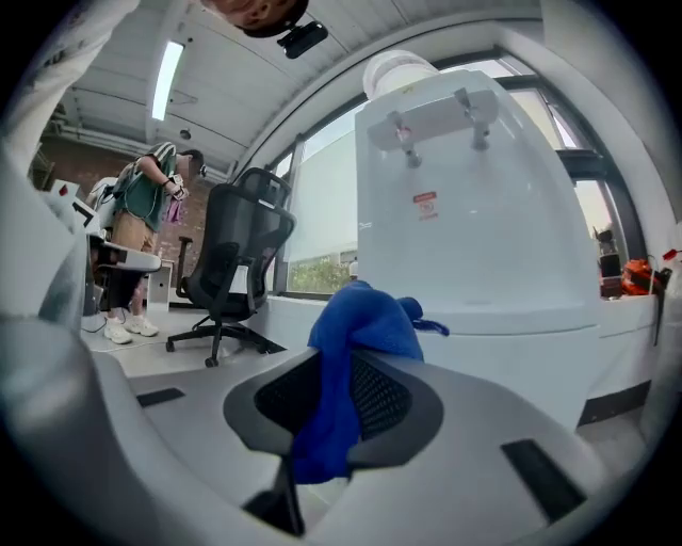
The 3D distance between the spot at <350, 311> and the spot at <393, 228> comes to 168 mm.
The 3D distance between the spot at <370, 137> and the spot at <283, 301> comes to 936 mm.
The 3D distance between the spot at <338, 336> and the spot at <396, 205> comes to 213 mm.
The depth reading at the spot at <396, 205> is 230 mm.
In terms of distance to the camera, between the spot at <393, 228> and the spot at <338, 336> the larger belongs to the spot at <393, 228>.
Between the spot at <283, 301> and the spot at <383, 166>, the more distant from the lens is the spot at <283, 301>.
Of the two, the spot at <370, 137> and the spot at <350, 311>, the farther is the spot at <370, 137>.
